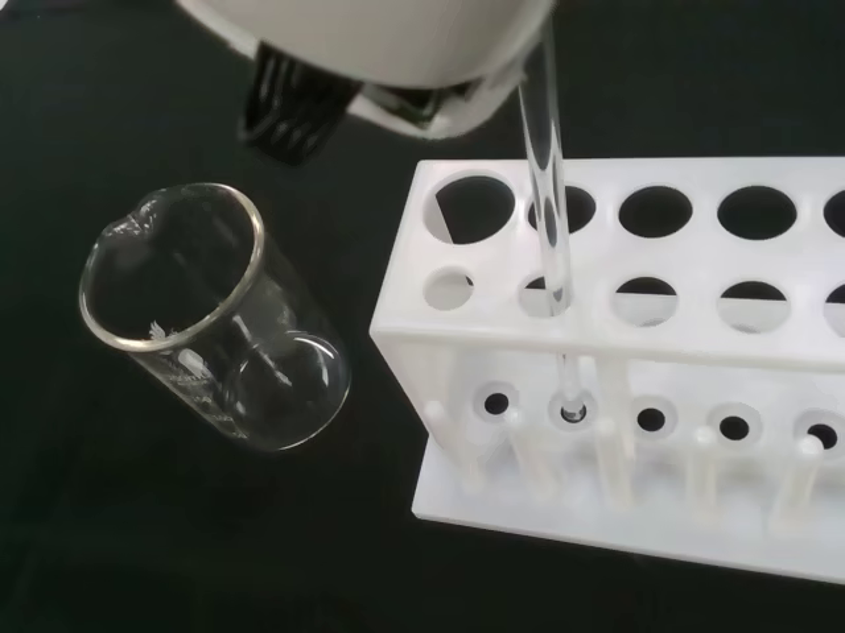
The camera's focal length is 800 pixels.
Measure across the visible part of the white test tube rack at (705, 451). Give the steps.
Actual size ~ 13.2 cm
Edges: (608, 160), (608, 546)
Apparent size = 546 - 160 = 386 px
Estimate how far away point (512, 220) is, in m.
0.26
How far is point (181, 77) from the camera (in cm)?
48.9
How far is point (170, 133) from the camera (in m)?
0.46
